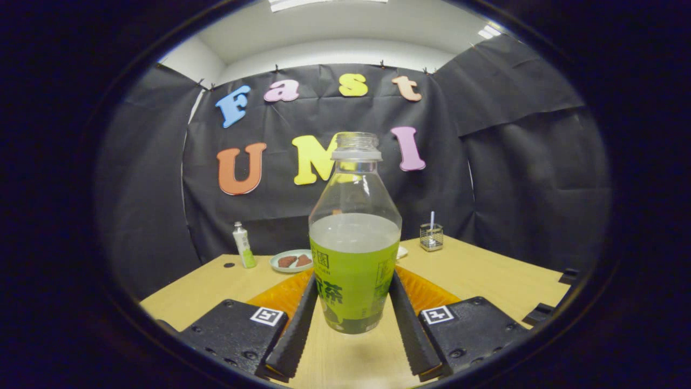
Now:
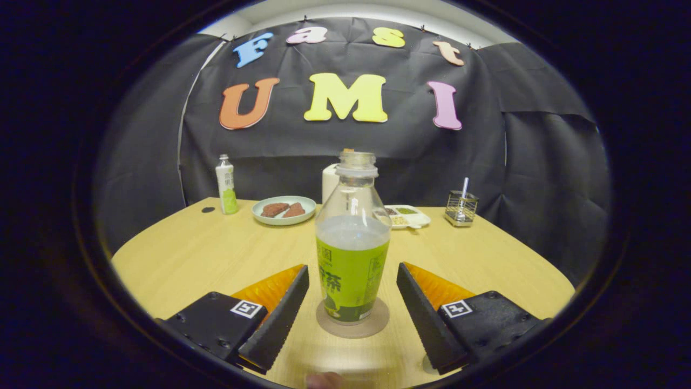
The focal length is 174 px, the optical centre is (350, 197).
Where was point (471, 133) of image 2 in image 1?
[435, 166]
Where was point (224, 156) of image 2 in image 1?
[238, 223]
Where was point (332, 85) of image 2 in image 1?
[313, 148]
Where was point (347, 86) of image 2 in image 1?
[325, 148]
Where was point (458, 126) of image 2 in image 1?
[422, 166]
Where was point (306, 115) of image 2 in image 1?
[296, 180]
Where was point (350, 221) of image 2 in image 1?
moved
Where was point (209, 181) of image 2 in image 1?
[219, 240]
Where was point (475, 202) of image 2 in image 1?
[441, 230]
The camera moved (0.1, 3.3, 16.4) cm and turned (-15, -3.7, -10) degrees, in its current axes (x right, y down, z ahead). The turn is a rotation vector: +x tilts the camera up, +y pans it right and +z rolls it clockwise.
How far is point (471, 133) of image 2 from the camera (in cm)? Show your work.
In image 1: (435, 166)
Lens distortion: too large to triangulate
Estimated depth ≈ 63.0 cm
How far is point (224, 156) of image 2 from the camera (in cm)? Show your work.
In image 1: (238, 223)
Lens distortion: too large to triangulate
Estimated depth ≈ 42.0 cm
